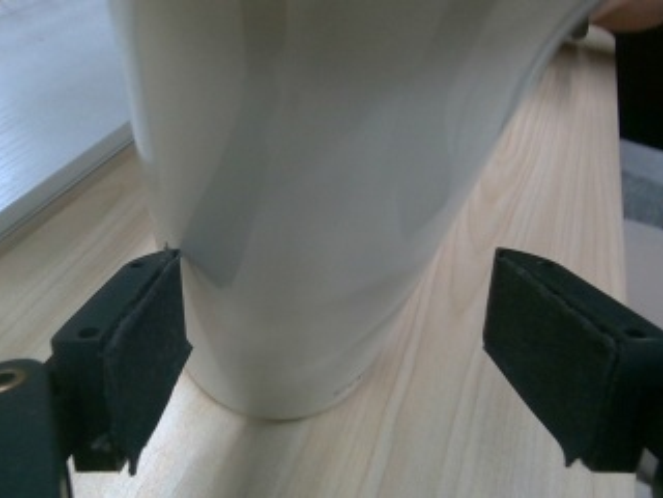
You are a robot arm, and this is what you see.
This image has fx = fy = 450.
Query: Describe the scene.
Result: A smooth, pale, cup-like object stands on a light wood-grain surface, close to the camera. Two black gripper fingers reach in from the left and right. A pale panel is at the upper left, and part of what looks like a hand shows at the upper right.
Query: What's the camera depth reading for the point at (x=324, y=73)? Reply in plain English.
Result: It's 0.068 m away.
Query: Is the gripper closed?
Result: No, its two fingers are spread apart.
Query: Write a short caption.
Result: A robot gripper's open black fingers near a pale cup-like object on a wood-grain surface.
